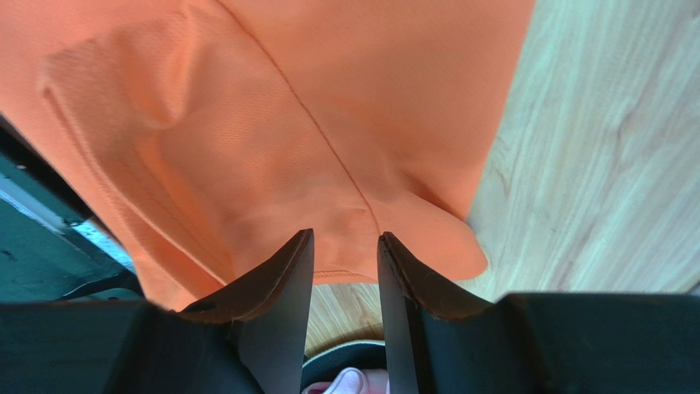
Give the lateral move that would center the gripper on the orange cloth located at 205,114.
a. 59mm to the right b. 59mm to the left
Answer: b.
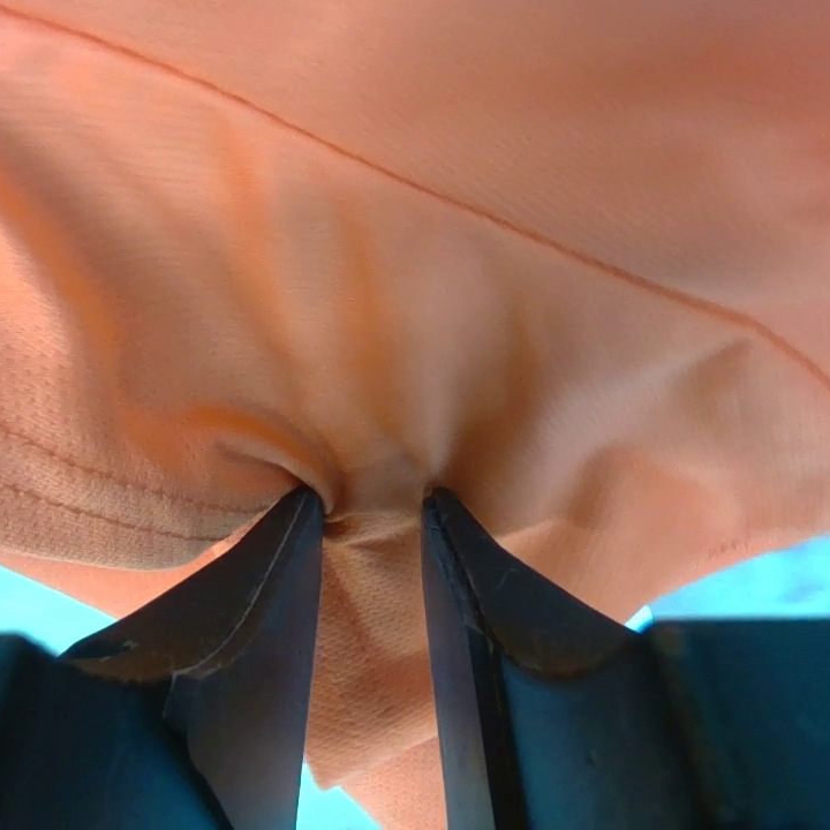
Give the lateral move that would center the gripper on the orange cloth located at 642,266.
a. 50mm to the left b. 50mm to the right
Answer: b.
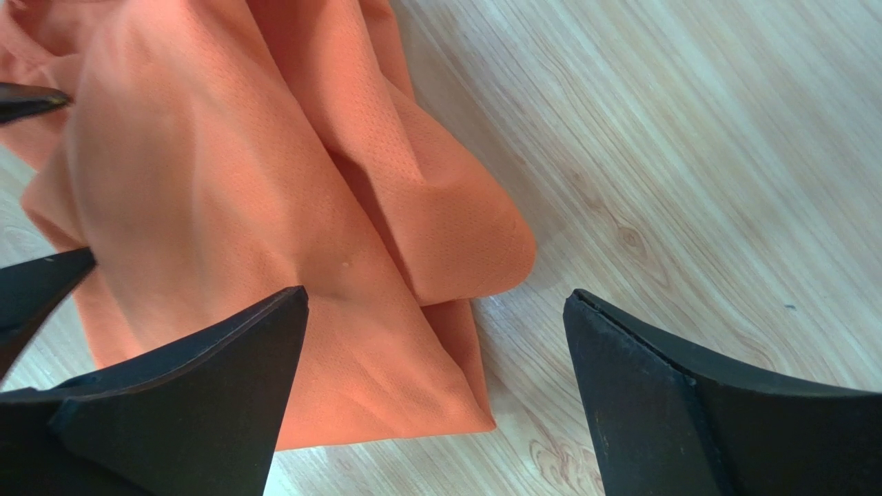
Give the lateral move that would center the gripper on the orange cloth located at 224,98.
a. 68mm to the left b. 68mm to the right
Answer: a.
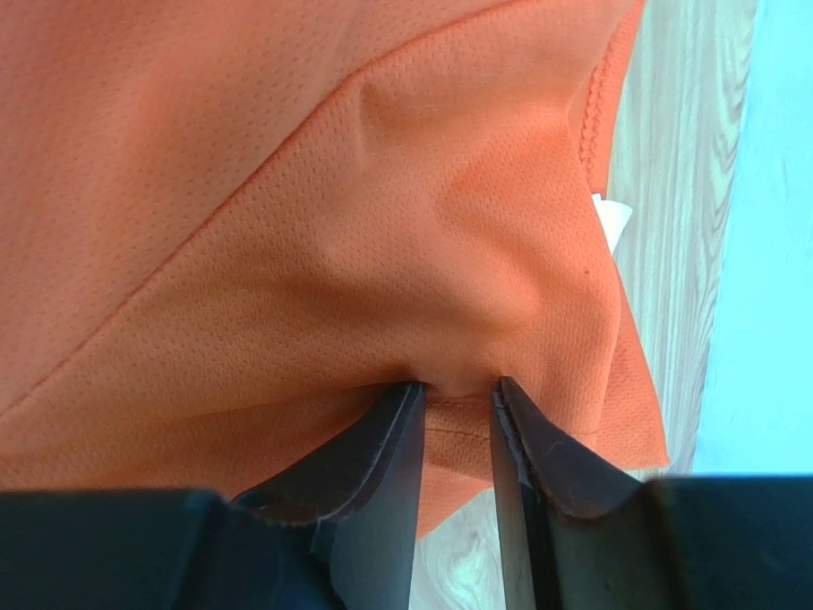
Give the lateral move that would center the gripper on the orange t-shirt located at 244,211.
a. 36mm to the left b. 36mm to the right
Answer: a.
